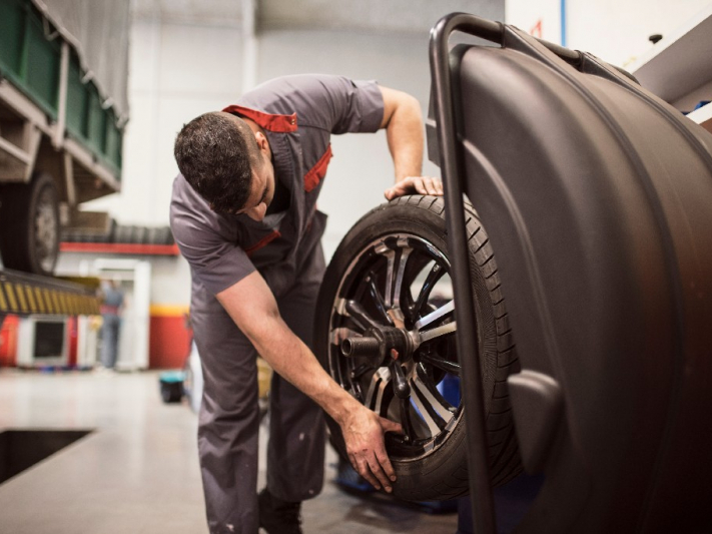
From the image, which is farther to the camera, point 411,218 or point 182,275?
point 182,275

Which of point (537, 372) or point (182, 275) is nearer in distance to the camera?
point (537, 372)

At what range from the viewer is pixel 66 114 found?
3615 mm

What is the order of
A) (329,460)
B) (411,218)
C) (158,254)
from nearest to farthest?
(411,218)
(329,460)
(158,254)

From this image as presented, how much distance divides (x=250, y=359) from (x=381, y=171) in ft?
26.4

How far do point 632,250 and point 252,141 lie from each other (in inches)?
32.8

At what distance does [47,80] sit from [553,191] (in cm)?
350

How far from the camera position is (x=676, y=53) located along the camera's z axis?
171 centimetres

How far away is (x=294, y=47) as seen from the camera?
31.5 feet

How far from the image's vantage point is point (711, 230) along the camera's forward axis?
2.40ft

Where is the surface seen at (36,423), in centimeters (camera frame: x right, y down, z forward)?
(-210, 102, 366)

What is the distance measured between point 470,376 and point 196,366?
390 centimetres

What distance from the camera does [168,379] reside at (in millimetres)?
5038

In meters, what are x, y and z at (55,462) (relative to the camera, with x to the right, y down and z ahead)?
(-1.39, 0.90, 2.59)

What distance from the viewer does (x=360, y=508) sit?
1.94 m

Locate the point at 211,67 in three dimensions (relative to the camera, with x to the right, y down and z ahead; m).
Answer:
(-2.57, -3.55, 9.96)

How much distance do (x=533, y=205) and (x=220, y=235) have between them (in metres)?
0.87

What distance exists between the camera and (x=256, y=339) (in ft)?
4.27

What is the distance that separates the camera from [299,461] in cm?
167

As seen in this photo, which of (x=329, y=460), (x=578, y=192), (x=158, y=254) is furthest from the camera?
(x=158, y=254)

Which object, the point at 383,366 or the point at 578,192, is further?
the point at 383,366

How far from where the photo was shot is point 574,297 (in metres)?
0.68

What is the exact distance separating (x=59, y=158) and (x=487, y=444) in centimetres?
396
